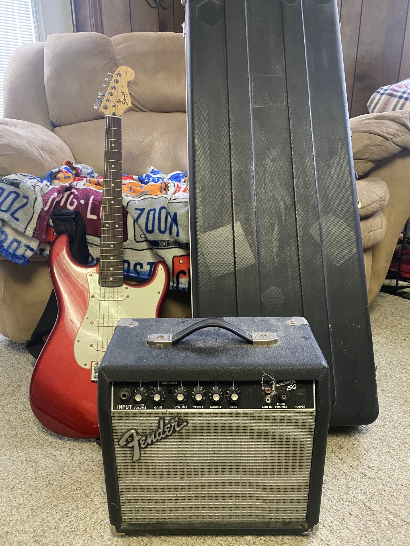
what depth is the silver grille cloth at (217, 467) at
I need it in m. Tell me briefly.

It's roughly 1.02 meters from the lens.

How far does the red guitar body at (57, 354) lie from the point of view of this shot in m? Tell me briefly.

I'd say 1.36 meters.

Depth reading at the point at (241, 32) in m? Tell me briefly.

Around 1.46 meters.

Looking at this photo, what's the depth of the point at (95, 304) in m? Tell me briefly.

Approximately 1.40 meters.

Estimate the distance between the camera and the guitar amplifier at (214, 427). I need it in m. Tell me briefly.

Close to 1.01 meters.

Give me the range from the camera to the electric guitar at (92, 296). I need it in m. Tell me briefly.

Depth: 1.41 meters.

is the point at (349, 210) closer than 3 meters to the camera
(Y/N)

Y

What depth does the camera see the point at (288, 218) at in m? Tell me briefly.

1.39 meters.

